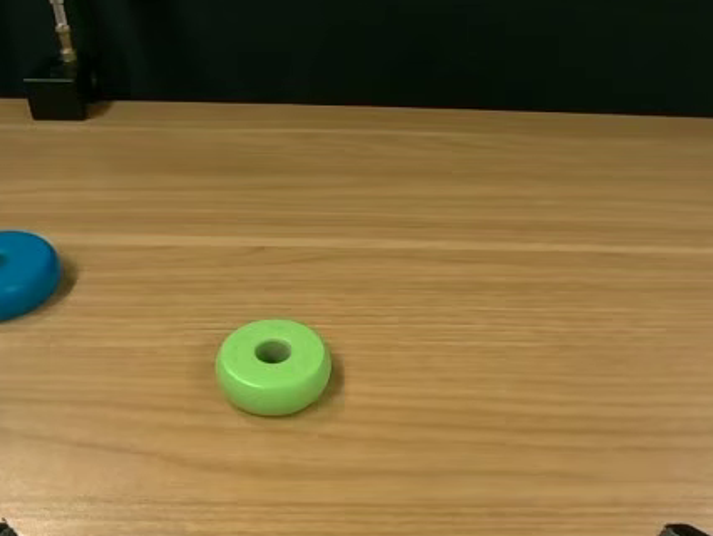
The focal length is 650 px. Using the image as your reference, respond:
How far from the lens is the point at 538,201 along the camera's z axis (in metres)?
0.469

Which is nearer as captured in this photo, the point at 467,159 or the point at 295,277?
the point at 295,277

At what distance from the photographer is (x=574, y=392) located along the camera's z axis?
1.029 ft

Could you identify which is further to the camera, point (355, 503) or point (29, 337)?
point (29, 337)

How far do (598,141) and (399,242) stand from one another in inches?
9.58

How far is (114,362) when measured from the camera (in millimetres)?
315

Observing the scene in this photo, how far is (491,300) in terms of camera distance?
37.2 centimetres

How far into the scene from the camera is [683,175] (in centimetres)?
51.5

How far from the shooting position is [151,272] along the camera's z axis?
1.242 feet

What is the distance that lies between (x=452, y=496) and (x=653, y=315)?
0.178m

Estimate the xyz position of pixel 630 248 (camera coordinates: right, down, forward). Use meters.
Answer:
(0.175, -0.012, 0.423)

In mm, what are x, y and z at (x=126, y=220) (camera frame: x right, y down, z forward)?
(-151, -31, 426)

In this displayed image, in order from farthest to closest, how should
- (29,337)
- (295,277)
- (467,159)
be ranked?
(467,159) > (295,277) > (29,337)

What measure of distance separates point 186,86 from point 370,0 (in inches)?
8.40

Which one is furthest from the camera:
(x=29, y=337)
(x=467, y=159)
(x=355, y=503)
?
(x=467, y=159)

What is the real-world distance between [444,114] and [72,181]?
1.040ft

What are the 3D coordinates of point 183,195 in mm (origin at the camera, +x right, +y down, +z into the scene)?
(-121, -50, 455)

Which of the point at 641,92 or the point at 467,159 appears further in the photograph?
the point at 641,92

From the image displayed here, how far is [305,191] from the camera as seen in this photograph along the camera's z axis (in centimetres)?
46.7

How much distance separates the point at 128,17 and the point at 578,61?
46.3 centimetres

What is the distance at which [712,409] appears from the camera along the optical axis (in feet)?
1.012

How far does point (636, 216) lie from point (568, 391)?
195mm

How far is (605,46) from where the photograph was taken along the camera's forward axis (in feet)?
2.254
